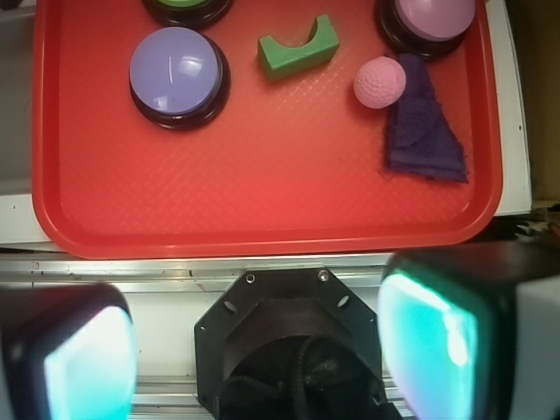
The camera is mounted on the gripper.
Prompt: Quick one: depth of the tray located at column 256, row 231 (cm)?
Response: 29.4 cm.

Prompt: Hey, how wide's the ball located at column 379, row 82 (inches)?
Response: 1.6 in.

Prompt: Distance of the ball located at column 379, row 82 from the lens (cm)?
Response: 26.2 cm.

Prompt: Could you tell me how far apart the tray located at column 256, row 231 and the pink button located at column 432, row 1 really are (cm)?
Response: 24.5 cm.

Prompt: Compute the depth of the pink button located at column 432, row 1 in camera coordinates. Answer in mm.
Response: 261 mm.

